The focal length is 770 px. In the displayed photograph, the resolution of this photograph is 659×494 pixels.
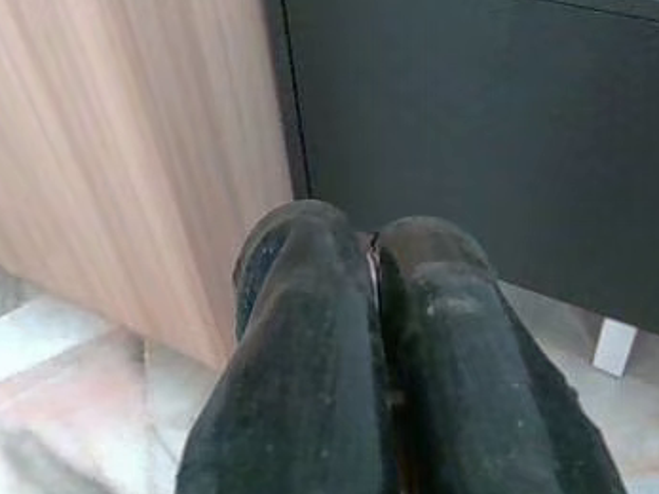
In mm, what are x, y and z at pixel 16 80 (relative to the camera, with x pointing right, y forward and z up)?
(-268, 644, 142)

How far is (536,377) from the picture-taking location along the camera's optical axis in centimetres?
6.4

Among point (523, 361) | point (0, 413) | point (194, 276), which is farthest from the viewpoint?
point (0, 413)

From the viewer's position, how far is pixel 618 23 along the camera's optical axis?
48.5cm

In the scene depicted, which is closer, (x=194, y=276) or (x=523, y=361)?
(x=523, y=361)

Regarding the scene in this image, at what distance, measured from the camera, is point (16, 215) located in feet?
2.799

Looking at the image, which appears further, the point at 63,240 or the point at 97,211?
the point at 63,240

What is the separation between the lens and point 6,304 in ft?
3.655

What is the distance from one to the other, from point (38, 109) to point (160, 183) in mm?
135

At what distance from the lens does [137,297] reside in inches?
32.49

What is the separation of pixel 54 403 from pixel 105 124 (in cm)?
50.8

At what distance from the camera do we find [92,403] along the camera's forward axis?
3.210 feet

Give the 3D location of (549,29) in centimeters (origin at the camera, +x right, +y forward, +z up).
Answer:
(15.1, 51.3, 14.9)

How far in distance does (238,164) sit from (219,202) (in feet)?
0.126

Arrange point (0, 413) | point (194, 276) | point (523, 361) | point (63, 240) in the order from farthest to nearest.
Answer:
point (0, 413) > point (63, 240) > point (194, 276) > point (523, 361)

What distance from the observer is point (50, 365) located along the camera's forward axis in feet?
3.375

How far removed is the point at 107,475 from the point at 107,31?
1.899 ft

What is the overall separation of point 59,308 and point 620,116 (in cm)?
84.0

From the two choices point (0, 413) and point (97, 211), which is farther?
point (0, 413)

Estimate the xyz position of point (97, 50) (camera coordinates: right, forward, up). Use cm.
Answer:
(-16.7, 54.3, 14.2)

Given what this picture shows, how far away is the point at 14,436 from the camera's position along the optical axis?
0.958m

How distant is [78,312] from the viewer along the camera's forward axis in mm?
1090

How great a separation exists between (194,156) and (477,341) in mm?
588
